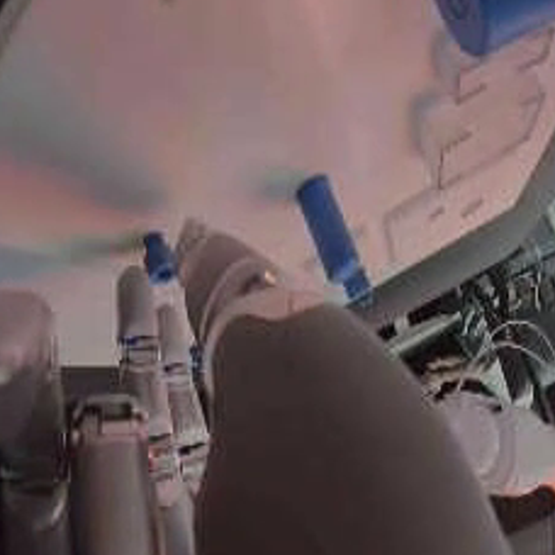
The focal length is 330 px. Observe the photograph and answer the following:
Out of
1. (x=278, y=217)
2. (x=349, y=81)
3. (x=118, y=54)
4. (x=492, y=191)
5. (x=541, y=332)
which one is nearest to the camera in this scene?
(x=118, y=54)

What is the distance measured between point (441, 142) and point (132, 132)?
0.14 metres

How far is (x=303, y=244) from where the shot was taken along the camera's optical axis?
0.716ft

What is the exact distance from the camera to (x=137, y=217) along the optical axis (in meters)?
0.13

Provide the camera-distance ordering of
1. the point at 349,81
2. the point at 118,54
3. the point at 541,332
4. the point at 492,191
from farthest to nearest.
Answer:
1. the point at 541,332
2. the point at 492,191
3. the point at 349,81
4. the point at 118,54

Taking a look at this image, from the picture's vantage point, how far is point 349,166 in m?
0.17

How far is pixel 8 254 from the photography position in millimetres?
105

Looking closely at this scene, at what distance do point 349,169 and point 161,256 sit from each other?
103mm

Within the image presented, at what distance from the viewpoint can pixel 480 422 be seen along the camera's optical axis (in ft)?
1.14

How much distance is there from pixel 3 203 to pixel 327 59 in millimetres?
117

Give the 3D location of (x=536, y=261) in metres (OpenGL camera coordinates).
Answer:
(1.166, 0.128, -1.252)

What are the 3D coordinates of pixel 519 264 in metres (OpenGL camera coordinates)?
(1.074, 0.109, -1.266)

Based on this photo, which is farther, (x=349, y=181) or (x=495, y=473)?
(x=495, y=473)

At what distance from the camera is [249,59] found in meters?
0.10

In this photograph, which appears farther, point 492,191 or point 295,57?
point 492,191

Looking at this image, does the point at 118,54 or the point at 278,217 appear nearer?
the point at 118,54

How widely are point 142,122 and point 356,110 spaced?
8.9 cm

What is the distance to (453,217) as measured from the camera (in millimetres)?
286

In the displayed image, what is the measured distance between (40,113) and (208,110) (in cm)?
5.4

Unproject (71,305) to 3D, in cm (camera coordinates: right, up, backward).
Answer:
(-11.0, -0.7, -15.6)

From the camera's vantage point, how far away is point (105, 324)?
0.622 ft

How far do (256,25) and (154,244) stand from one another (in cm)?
7.7

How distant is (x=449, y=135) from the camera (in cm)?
15.4
